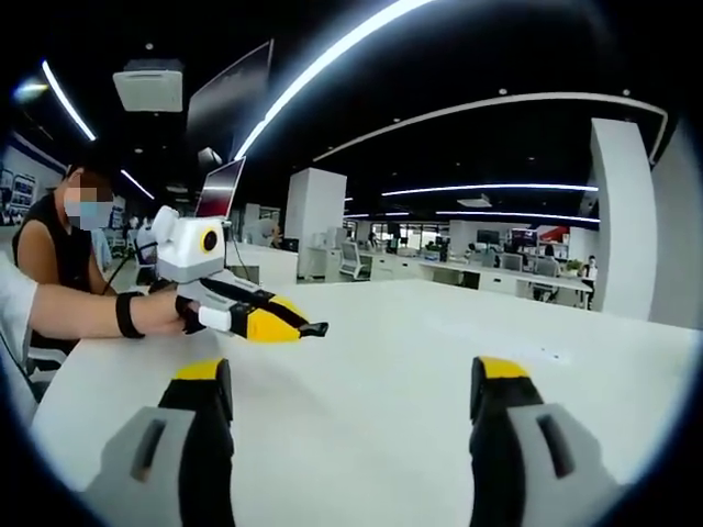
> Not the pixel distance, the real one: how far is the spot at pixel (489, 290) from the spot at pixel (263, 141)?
434.4 cm
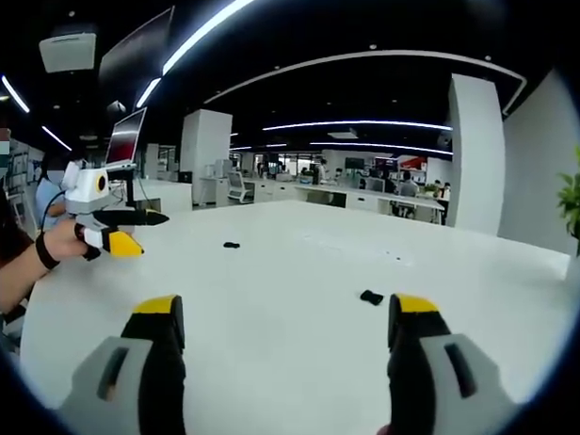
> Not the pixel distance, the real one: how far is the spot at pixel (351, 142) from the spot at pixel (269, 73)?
276.0 cm
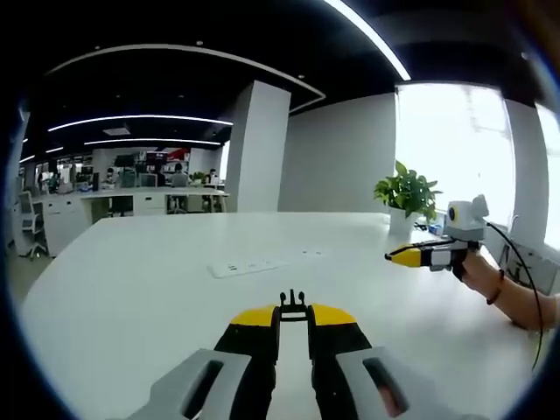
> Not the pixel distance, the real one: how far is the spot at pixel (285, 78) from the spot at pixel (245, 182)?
172.1 cm
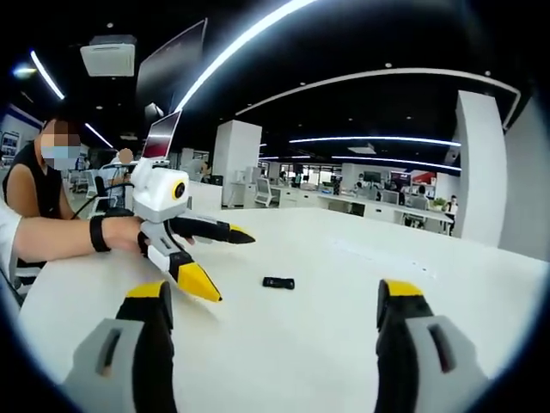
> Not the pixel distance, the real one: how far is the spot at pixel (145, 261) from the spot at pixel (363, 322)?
32.1 cm
